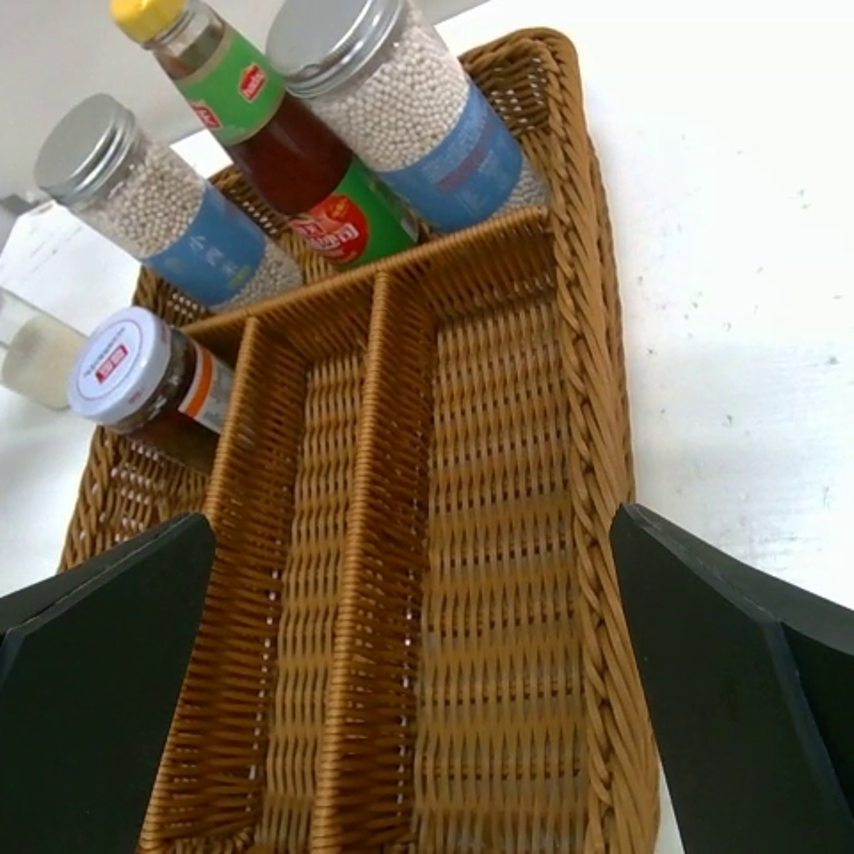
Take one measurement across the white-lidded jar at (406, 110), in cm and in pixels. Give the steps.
Actual span ≈ 5.5 cm
Edges: (362, 156), (456, 60)
Span in pixels = sqrt((456 - 362)^2 + (156 - 60)^2) = 134 px
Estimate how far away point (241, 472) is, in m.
0.345
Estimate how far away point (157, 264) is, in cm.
38.0
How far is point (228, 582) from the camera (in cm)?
32.4
